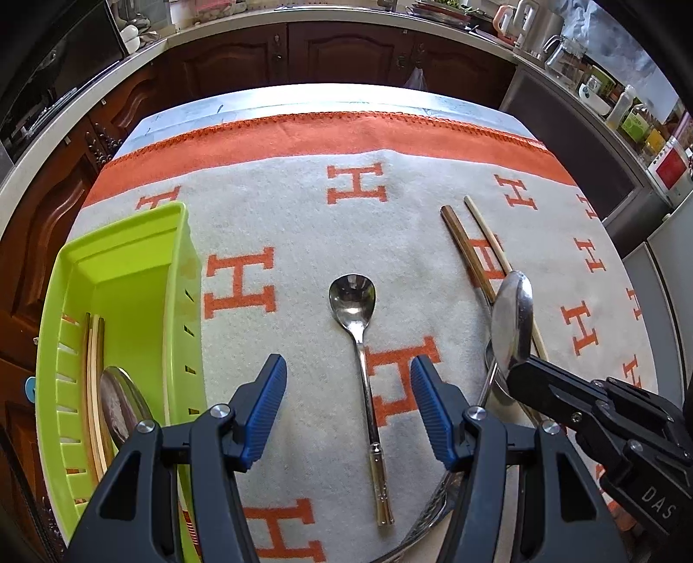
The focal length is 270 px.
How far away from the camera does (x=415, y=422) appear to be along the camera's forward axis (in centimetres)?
12.7

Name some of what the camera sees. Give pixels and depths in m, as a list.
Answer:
- pale chopstick [495,245]: 0.180 m
- brown chopstick [466,249]: 0.171 m
- small spoon [361,342]: 0.142 m
- blanket [282,208]: 0.180 m

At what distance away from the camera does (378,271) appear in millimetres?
164

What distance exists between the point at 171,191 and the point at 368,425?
0.764ft

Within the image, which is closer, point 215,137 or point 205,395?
point 205,395

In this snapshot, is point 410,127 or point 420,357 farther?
point 410,127

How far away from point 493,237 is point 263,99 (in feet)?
1.040

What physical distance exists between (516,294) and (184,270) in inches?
6.42

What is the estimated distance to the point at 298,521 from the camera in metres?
0.099

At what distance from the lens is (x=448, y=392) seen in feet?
0.289

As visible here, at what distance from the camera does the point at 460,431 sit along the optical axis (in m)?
0.070

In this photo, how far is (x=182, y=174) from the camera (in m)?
0.192

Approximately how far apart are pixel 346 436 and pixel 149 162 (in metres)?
0.309

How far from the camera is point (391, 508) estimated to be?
105 millimetres

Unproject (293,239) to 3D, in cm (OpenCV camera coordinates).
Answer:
(-3.3, -3.5, 16.9)

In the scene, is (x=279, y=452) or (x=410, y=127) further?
(x=410, y=127)

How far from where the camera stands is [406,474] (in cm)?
11.4

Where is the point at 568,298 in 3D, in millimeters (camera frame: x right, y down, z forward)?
(194, 4, 172)
